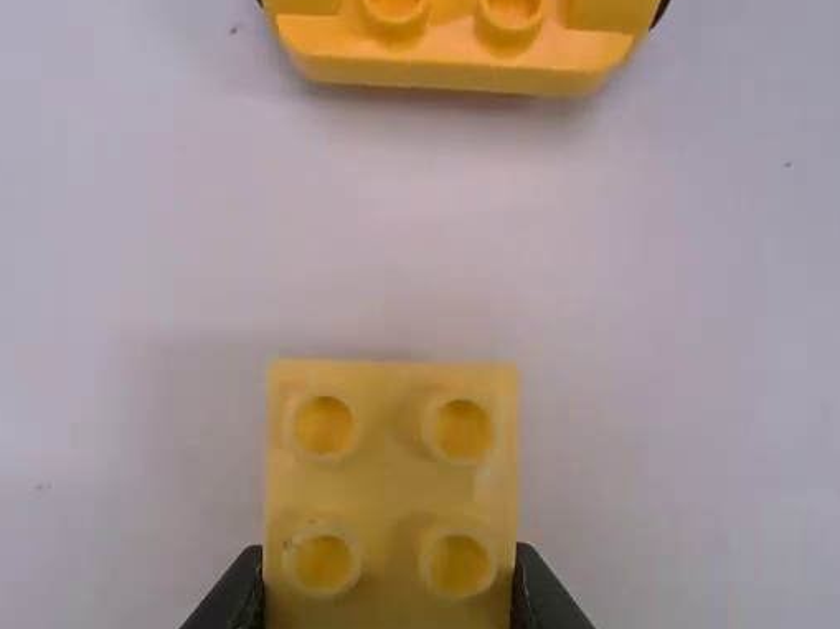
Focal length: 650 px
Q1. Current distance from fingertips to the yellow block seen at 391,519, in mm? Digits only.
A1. 19

